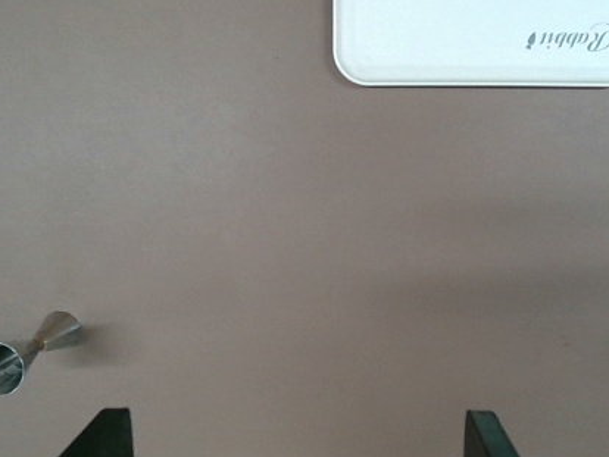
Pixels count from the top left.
(1) So is the surface at (603, 363) further from the camera than 100 centimetres, would you say? Answer yes or no.
Solution: No.
(2) What distance is the surface at (447, 249) from the camera at in centimeters? Tell me briefly.
Solution: Estimated at 57.5 centimetres.
(3) Give the depth of the surface at (137, 152) relative to the camera. Measure in centimeters. Tell me briefly.
Solution: 57.9 centimetres from the camera.
(4) How far is the surface at (190, 307) from where the picture was taken in centimeters? Tell me briefly.
Solution: 59.4 centimetres from the camera.
